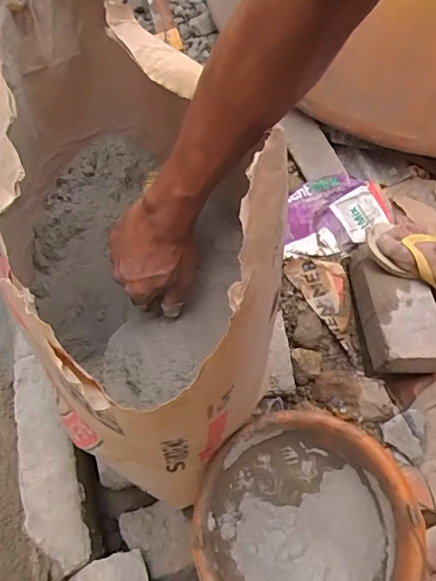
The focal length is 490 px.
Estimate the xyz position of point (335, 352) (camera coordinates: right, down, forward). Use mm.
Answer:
(195, 101, 823)

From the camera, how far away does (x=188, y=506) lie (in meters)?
0.68

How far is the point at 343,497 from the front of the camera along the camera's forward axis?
0.62 m

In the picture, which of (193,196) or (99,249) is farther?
(99,249)

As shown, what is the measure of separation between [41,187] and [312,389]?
525 mm

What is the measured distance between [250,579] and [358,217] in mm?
606

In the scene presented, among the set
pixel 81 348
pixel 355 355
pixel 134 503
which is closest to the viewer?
pixel 81 348

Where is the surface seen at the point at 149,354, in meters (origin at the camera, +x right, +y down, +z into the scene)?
(-0.070, 0.066, 0.501)

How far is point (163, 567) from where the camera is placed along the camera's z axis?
0.66 m

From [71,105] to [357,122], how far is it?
0.57 metres

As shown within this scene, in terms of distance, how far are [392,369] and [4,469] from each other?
65.4cm

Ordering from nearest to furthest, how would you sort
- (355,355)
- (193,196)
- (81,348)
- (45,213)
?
(193,196)
(45,213)
(81,348)
(355,355)

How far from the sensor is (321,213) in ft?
2.99

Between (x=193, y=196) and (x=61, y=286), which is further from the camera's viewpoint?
(x=61, y=286)

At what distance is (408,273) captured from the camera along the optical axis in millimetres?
818

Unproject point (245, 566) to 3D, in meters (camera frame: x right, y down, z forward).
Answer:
(0.031, 0.318, 0.581)

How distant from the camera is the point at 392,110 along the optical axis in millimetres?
821

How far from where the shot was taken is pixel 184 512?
0.69 metres

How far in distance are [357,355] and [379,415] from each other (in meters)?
0.10

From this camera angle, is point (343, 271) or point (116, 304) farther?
point (343, 271)

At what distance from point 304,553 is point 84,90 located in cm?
57.5

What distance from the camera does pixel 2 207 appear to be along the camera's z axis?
0.977ft

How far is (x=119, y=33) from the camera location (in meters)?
0.37
